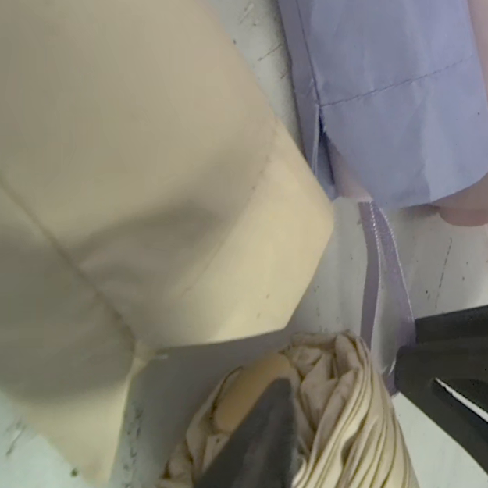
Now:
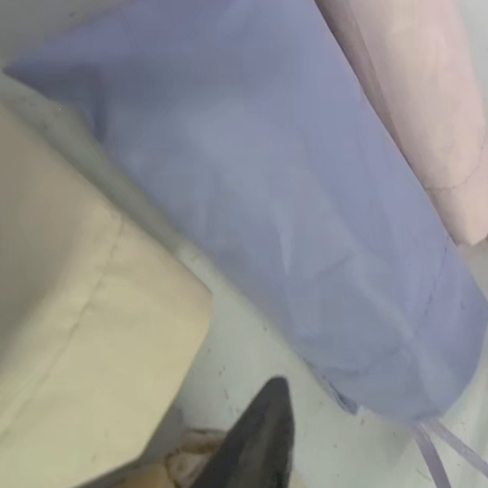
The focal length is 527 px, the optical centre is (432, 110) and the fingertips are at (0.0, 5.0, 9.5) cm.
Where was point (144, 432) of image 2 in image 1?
[289, 304]
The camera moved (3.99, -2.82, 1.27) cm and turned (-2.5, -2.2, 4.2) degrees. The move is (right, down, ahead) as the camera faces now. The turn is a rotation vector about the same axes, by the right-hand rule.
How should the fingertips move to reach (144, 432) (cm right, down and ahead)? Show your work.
In image 1: (289, 304)
Lens distortion: small
Corrected for the turn = (289, 304) rotated by (2.5, 2.2, -4.2) degrees = (326, 286)
Parallax in x = 326 - 144 = 182 px
Pixels from centre = 326 - 432 = -106 px
Depth = (focal length × move right - pixels from centre × move ahead) / parallax = (527 × 3.99 - (-106) × 1.27) / 182 = (2102.73 - (-134.62)) / 182 = 2237.35 / 182 = 12.3 cm
Right of the camera ≈ -6.7 cm
Down from the camera ≈ 7.0 cm
From the fingertips = (right, down, depth) - fingertips = (-6.7, 7.0, 12.3) - (0.0, 5.0, 9.5) = (-6.7, 2.0, 2.8) cm
Between the fingers? no
